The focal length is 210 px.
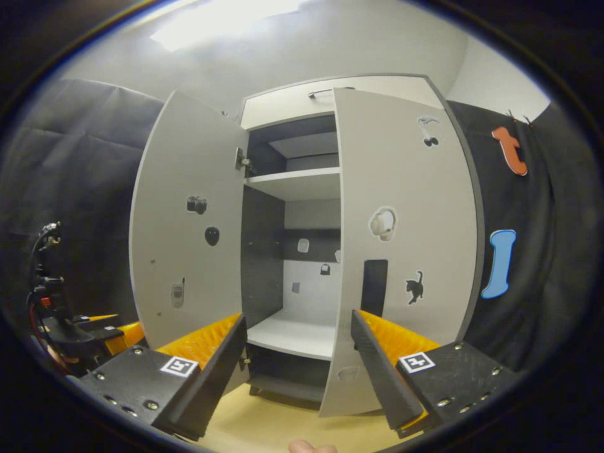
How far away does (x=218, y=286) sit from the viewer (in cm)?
37.5

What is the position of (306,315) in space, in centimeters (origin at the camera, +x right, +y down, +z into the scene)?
(1.7, 38.1, 69.1)

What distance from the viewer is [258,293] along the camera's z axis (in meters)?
0.55

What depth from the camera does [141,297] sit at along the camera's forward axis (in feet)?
0.66

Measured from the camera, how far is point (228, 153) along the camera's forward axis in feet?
1.30

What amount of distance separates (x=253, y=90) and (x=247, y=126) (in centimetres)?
122.2

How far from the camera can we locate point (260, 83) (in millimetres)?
1210

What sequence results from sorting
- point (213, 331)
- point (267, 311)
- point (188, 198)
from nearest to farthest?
point (213, 331) → point (188, 198) → point (267, 311)

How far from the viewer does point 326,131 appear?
1.559ft

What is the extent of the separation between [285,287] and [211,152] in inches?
23.31

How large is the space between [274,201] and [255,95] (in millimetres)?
399

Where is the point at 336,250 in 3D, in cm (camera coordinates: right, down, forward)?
(12.3, 9.6, 69.1)

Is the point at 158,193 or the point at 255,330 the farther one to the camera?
the point at 255,330

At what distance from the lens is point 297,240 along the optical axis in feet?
2.41

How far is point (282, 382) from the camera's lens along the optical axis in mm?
428

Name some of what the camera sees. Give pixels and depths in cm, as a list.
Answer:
- cabinet (301, 182): 47.5 cm

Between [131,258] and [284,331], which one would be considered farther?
[284,331]

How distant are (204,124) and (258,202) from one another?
290mm
